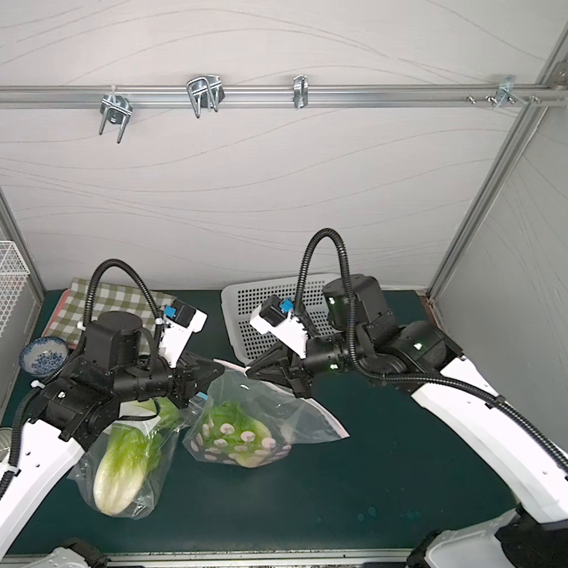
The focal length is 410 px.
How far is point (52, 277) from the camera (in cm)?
122.6
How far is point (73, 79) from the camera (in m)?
0.82
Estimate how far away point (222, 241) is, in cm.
112.2
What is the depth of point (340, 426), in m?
0.67
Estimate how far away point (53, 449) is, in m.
0.46
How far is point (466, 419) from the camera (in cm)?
45.0
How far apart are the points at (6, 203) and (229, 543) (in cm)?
93.7
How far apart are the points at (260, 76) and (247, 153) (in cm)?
15.4
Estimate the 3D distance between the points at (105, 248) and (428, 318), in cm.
93.7
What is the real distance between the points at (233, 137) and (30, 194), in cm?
50.9
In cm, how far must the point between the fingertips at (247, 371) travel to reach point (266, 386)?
3.7
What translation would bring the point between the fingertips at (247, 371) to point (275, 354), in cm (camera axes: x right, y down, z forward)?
3.7, -3.0, -5.4
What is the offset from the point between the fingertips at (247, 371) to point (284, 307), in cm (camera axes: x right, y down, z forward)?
4.2, -9.5, -10.0
